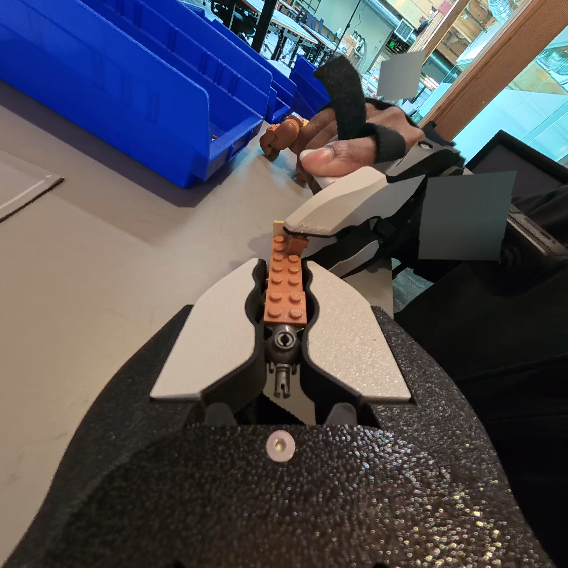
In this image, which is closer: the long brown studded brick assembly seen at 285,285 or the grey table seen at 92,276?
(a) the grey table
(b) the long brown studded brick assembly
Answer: b
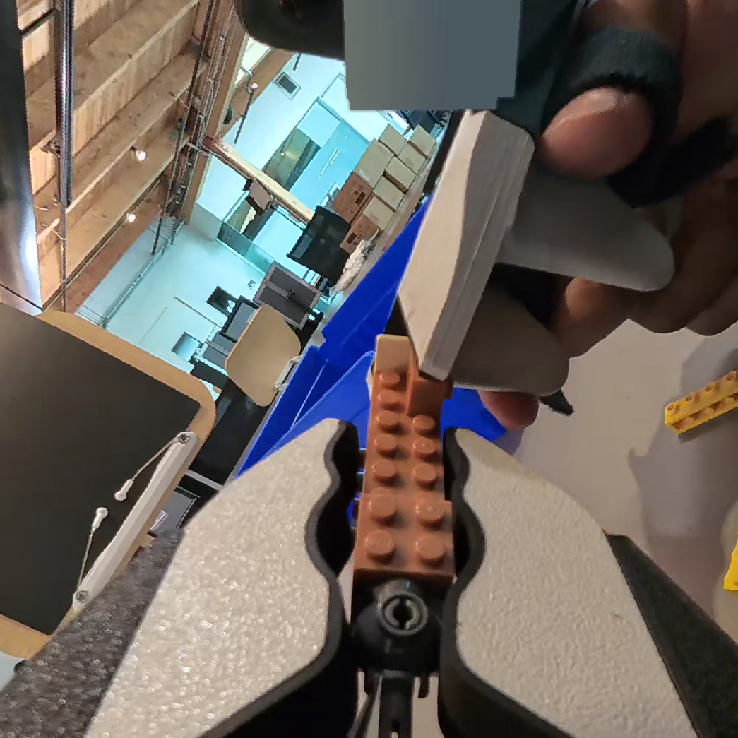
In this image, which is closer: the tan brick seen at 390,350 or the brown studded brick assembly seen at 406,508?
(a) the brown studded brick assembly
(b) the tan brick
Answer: a
